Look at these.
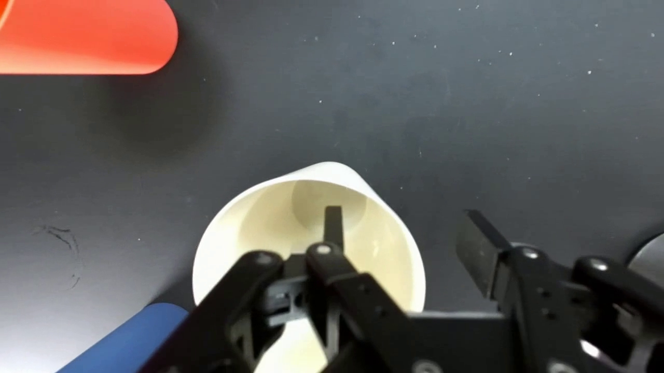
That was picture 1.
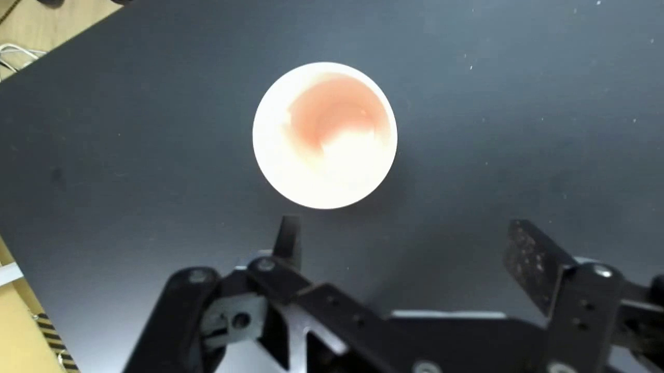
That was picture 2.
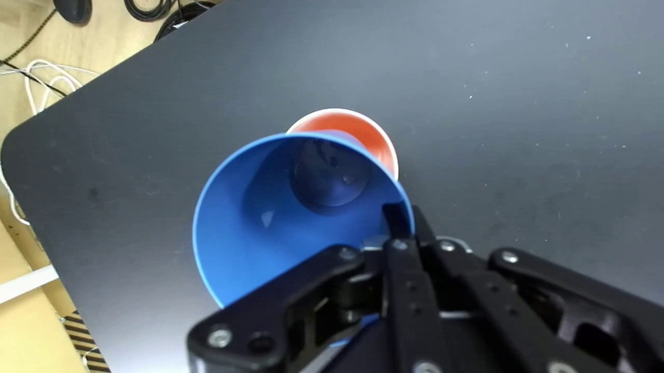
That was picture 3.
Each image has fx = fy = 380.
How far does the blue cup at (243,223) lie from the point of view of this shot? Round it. About 20 cm
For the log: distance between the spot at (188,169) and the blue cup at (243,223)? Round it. About 30 cm
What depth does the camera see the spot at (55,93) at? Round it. About 130 cm
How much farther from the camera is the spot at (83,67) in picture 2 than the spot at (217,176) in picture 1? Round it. 12 cm
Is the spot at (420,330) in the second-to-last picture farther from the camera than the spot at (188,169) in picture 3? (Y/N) N
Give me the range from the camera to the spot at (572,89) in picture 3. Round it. About 38 cm
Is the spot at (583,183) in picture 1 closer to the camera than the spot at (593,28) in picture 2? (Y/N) Y
